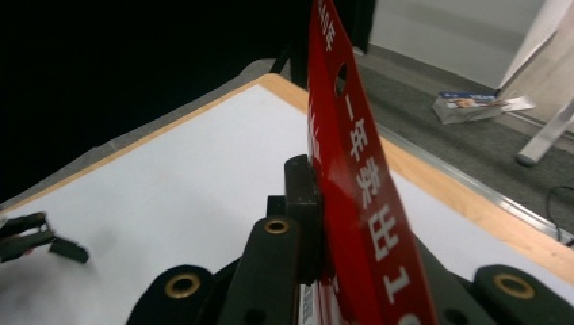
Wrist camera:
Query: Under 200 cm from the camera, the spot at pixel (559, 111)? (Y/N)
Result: Y
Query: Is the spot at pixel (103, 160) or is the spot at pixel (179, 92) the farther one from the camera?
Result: The spot at pixel (179, 92)
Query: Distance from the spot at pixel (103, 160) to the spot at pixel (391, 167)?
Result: 46 cm
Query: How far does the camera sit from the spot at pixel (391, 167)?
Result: 44 cm
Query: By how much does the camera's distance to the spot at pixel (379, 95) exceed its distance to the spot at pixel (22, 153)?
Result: 67 cm
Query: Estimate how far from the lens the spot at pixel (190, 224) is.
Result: 38 cm
